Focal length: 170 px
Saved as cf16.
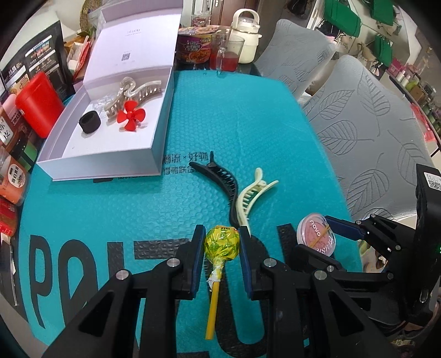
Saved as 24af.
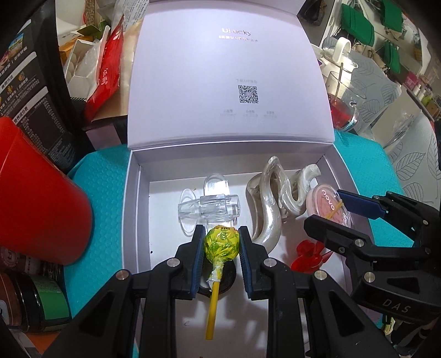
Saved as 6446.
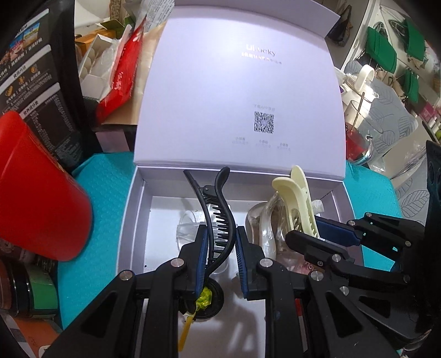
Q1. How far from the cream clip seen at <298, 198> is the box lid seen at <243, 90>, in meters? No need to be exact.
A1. 0.10

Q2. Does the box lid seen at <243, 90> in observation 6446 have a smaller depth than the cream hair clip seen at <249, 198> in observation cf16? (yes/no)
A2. yes

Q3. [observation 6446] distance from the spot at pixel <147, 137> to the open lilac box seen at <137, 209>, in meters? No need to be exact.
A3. 0.06

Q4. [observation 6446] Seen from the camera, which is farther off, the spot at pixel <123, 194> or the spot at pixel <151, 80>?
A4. spot at pixel <123, 194>

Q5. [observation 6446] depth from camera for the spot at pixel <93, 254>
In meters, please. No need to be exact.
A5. 0.14

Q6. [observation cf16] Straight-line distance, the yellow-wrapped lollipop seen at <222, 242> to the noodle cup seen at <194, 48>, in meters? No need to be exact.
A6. 0.49

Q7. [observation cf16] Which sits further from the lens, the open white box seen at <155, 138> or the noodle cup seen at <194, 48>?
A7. noodle cup

